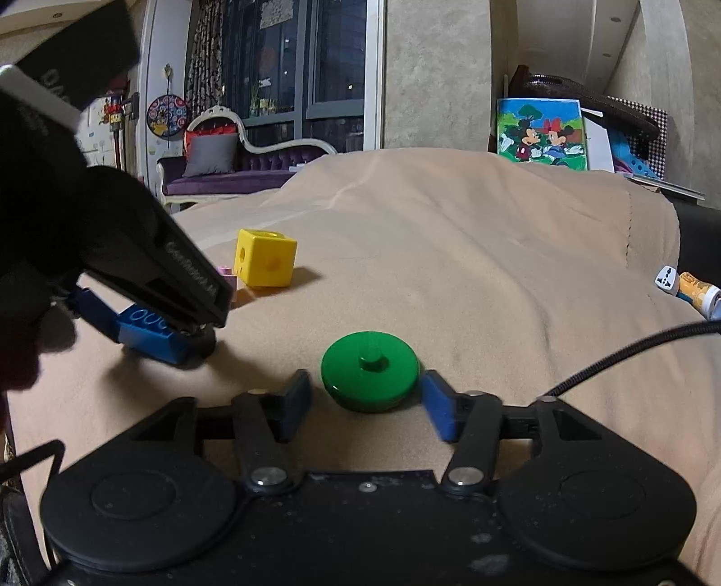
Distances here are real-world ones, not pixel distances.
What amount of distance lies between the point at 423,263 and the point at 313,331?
0.432 ft

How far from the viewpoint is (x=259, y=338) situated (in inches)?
7.65

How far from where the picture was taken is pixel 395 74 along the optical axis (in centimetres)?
82.4

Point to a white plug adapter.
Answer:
(667, 280)

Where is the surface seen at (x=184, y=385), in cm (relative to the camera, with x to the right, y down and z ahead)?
(-10.3, 4.8, 16.0)

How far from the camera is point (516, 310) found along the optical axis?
21.7 cm

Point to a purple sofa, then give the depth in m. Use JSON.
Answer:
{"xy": [235, 176], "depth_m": 1.723}

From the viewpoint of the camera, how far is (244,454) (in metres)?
0.061

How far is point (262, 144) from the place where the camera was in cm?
218.2

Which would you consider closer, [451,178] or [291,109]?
[451,178]

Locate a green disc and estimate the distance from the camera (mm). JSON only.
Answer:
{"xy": [370, 377], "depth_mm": 136}

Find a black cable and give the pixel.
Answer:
[629,351]

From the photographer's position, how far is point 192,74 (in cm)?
189.0

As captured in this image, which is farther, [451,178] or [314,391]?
[451,178]

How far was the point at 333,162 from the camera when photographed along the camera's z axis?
72.2 centimetres

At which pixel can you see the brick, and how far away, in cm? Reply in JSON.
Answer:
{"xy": [144, 336], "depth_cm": 16.4}

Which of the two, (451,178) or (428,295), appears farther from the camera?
(451,178)

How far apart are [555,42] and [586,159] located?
3.129m

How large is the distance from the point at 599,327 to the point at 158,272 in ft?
0.853

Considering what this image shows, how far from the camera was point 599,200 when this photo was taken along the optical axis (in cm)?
45.1

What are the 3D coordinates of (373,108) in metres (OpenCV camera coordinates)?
(0.009, -0.568, 0.895)

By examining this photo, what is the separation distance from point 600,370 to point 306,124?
89.68 inches

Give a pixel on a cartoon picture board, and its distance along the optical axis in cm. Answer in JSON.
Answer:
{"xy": [541, 131], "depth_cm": 70.5}
